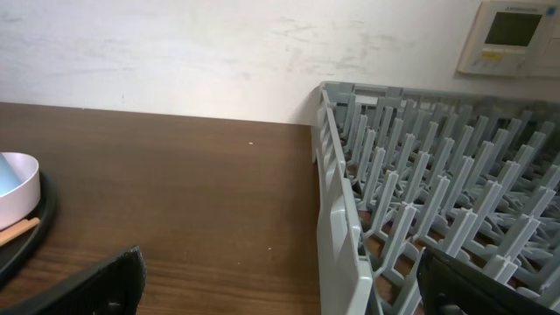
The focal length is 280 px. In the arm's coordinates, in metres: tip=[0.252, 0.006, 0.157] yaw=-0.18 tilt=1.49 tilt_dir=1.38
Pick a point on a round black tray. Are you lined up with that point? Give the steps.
Round black tray: at (16, 252)
Where the gripper would land if it went straight down: below the image
Error right in the image ≈ -0.255 m
Error up in the image ≈ 0.134 m
Image right, in the arm's axes = (cos(yaw), sin(yaw)) = (cos(-0.18), sin(-0.18)) = (0.984, -0.179)
Image up, in the arm's axes = (-sin(yaw), cos(yaw)) = (0.179, 0.984)
Move = error right * image right + error up * image up = -0.255 * (0.984, -0.179) + 0.134 * (0.179, 0.984) = (-0.227, 0.178) m
New position = tip + move = (0.252, 0.006) + (-0.227, 0.178) = (0.025, 0.184) m
Length of the move = sqrt((-0.227)^2 + 0.178^2) = 0.288 m
Lined up (within 0.02 m)? 0.288 >= 0.02, so no
